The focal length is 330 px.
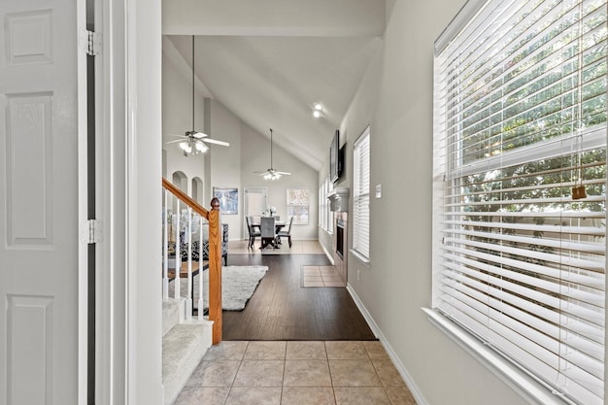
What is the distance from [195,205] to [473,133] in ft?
6.54

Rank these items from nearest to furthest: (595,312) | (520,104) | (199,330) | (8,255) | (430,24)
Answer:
(595,312)
(520,104)
(8,255)
(430,24)
(199,330)

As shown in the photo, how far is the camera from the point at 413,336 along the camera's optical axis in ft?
6.65

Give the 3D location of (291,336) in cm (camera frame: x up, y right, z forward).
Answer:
(-115, -10, 288)

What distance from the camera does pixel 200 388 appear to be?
2086 millimetres

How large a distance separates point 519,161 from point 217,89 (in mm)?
8918

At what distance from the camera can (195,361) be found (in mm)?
2312

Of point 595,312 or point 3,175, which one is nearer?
point 595,312

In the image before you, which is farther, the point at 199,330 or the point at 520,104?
the point at 199,330

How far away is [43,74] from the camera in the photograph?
139 cm

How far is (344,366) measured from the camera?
2.35 metres

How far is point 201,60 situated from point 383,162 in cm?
583

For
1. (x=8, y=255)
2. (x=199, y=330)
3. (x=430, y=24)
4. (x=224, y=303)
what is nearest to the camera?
(x=8, y=255)

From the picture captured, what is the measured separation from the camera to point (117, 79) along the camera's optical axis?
1.45 metres

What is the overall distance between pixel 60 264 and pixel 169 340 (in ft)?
3.81

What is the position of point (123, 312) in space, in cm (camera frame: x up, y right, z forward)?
(-48, -79, 147)

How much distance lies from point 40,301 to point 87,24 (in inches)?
48.4

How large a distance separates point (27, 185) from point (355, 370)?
2.15 meters

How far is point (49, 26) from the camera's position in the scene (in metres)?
1.40

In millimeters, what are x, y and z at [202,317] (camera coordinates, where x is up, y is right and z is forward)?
(-910, -807, 2657)

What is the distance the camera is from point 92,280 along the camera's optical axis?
4.87ft

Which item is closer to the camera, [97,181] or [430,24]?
[97,181]

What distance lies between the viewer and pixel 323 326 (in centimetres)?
311
